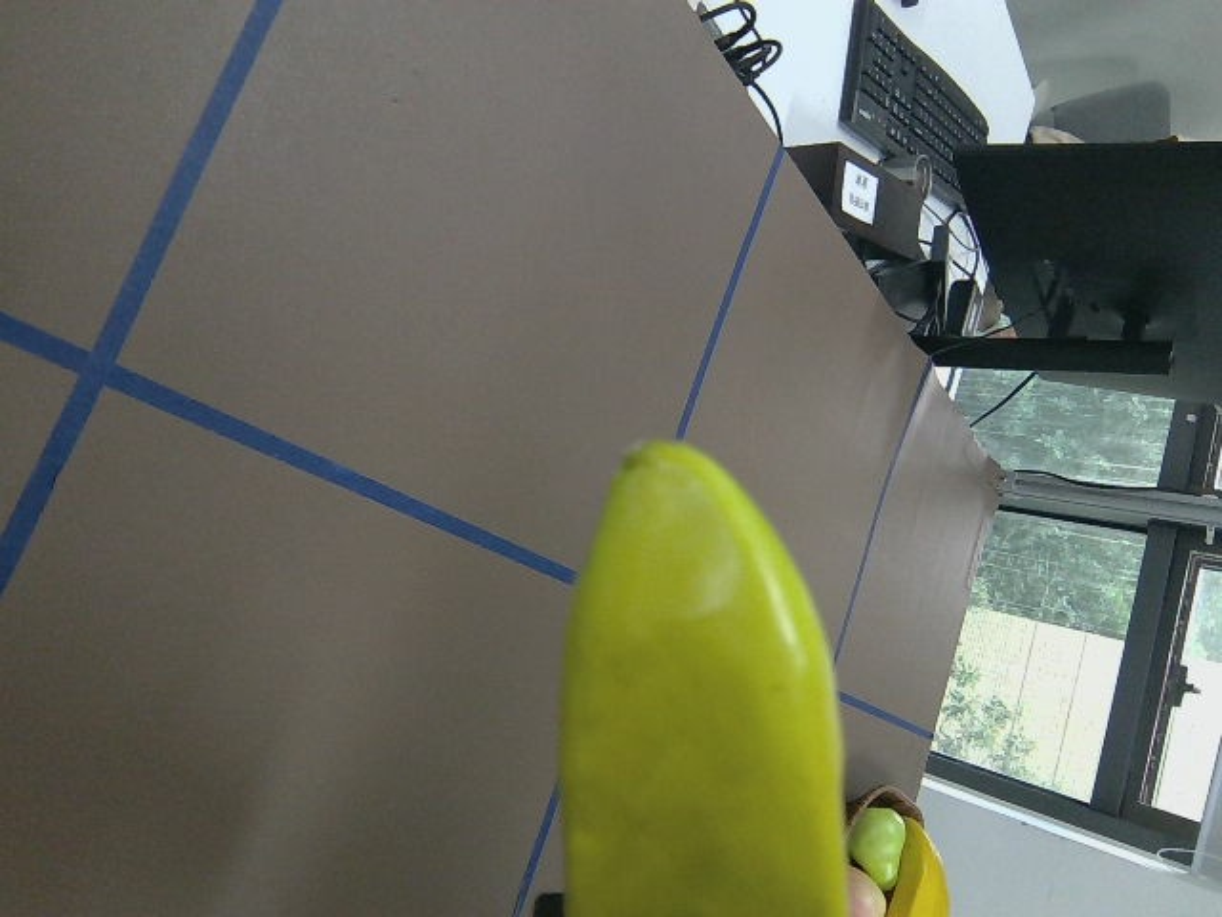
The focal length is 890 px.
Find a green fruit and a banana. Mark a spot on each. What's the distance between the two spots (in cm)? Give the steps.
Green fruit: pixel (875, 839), depth ≈ 96.9 cm
Banana: pixel (701, 753), depth ≈ 13.0 cm
Difference across the image ≈ 46.2 cm
Depth difference = 96.9 − 13.0 = 83.9 cm
Total distance = √(difference across the image² + depth difference²) = √(46.2² + 83.9²) = 95.8 cm
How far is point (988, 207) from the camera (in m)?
1.000
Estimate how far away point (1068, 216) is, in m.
0.969
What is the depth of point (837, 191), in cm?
90.5
